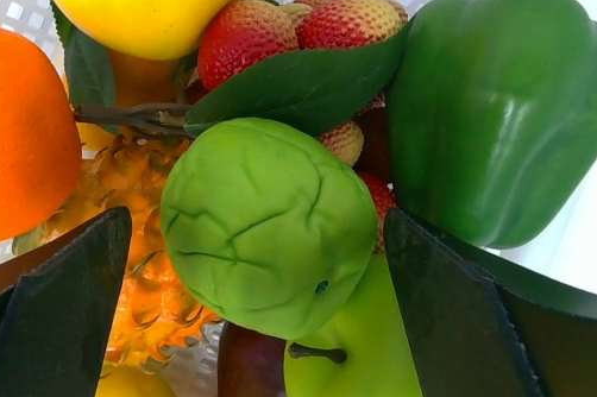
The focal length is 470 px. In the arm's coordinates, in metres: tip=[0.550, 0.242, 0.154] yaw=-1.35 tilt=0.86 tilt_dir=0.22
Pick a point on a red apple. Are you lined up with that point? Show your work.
Red apple: pixel (251, 358)
Going straight down, the gripper lands at: (254, 216)
Offset right in the picture: about -0.003 m
Offset up in the picture: about -0.077 m
Picture right, in the arm's axes = (cos(yaw), sin(yaw)) = (cos(-1.35), sin(-1.35)) = (0.219, -0.976)
Picture up, in the arm's axes = (-sin(yaw), cos(yaw)) = (0.976, 0.219)
Move = offset right * picture right + offset up * picture up = -0.003 * (0.219, -0.976) + (-0.077) * (0.976, 0.219) = (-0.076, -0.014) m
New position = tip + move = (0.550, 0.242) + (-0.076, -0.014) = (0.474, 0.228) m
Distance to move = sqrt((-0.076)^2 + (-0.014)^2) = 0.077 m
Lined up (within 0.02 m)? 0.077 >= 0.02, so no
